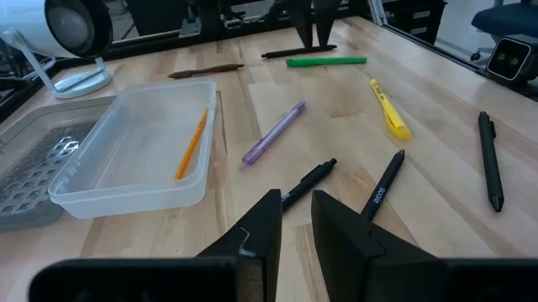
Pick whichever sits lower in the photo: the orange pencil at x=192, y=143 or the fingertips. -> the fingertips
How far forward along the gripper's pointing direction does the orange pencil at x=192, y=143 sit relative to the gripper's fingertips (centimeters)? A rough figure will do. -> 22 cm
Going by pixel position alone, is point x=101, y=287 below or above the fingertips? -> below
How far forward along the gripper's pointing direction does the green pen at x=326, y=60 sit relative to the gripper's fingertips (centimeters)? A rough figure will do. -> 42 cm
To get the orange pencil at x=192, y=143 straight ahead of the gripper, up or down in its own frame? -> down
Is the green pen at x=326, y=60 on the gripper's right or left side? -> right
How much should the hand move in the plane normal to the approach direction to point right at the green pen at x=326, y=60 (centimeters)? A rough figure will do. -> right: 9 cm, up: 5 cm
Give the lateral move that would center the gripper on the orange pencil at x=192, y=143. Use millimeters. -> left: 108 mm
